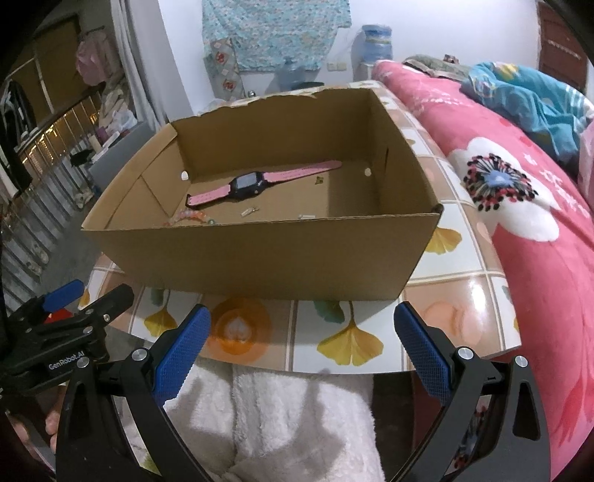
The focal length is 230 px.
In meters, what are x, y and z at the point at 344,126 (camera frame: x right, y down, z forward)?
(0.054, -0.155, 0.271)

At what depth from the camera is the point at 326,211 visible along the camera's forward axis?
0.261 metres

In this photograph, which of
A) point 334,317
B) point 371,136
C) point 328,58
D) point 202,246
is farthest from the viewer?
point 328,58

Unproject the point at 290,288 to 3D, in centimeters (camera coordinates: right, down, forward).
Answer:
(-1.0, 3.5, 17.8)

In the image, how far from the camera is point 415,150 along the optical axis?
0.303 metres

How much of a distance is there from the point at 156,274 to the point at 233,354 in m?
0.109

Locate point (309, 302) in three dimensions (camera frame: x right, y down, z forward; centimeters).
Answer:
(0.5, 5.3, 19.9)

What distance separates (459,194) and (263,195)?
259 mm

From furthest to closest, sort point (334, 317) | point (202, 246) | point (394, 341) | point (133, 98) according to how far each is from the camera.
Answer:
point (133, 98) > point (334, 317) > point (394, 341) > point (202, 246)

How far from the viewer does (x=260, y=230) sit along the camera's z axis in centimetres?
11.6

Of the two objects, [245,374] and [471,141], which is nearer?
[245,374]

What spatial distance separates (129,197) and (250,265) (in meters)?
0.198

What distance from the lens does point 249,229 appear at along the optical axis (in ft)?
0.380

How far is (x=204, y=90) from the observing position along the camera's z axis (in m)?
1.596

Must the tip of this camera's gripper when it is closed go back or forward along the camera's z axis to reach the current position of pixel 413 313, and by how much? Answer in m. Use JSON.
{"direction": "back", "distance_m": 0.039}

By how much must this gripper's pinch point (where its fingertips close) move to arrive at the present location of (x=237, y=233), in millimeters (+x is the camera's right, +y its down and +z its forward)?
(-37, -42, -9)

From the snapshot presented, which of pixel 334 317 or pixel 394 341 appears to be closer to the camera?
pixel 394 341

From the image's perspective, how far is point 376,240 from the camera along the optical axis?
11.6 centimetres

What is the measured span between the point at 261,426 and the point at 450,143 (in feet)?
1.588

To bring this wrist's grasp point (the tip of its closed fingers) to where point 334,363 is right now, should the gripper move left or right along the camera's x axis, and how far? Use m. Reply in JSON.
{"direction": "right", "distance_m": 0.024}

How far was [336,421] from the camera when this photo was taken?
0.481 feet

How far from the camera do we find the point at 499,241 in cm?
20.9

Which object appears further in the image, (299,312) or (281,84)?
(281,84)

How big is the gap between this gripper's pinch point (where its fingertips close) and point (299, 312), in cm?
7.0

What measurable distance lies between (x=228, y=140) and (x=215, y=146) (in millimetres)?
24

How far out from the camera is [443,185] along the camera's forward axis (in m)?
0.250

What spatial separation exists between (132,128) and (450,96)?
182.4 cm
